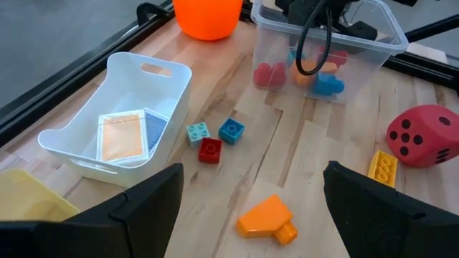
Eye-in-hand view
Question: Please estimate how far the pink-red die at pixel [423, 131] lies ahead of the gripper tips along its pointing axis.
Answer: It's 24.7 centimeters.

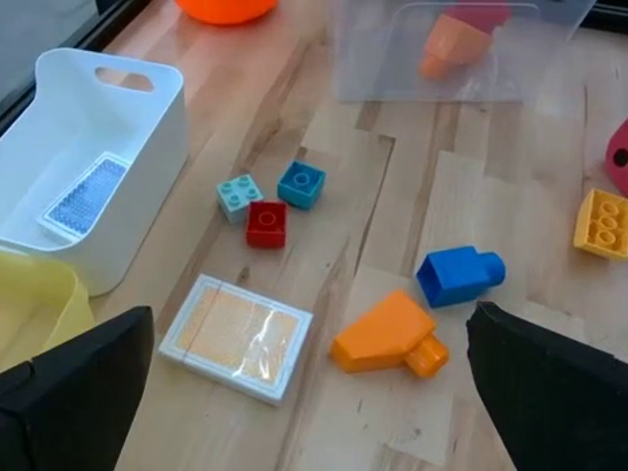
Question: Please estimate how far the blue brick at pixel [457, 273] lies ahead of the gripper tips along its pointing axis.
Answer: It's 19.4 centimeters.

